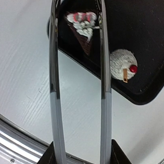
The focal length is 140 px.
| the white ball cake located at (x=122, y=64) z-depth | 21.4 cm |
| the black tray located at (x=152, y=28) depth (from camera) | 23.0 cm |
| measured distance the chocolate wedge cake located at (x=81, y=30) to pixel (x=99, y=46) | 5.6 cm |
